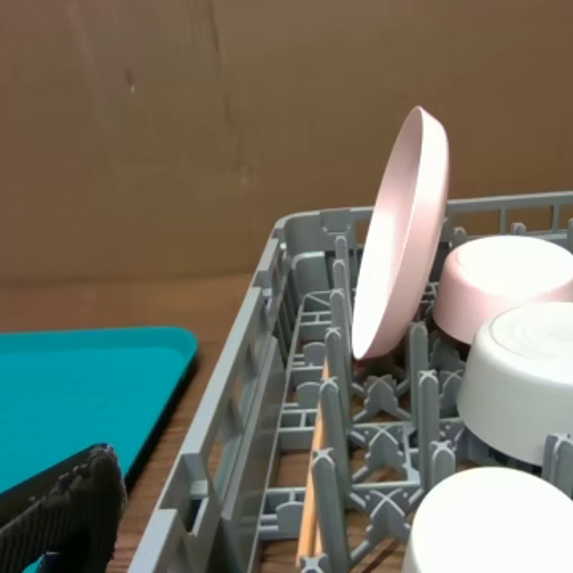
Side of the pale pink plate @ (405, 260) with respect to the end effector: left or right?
I'm going with right.
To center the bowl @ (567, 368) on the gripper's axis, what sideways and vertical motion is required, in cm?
In the gripper's frame, pointing the fingers straight at the bowl @ (567, 368) calls for a shift of 9.6 cm to the right and 6.9 cm down.
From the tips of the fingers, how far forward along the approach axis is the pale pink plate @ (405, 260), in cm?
The pale pink plate @ (405, 260) is 20.0 cm ahead.
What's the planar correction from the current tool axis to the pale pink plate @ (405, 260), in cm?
The in-plane displacement from the gripper axis to the pale pink plate @ (405, 260) amounts to 2.1 cm to the right and 3.8 cm down.
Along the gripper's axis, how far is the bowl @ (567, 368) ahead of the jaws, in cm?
13.8 cm from the fingertips.
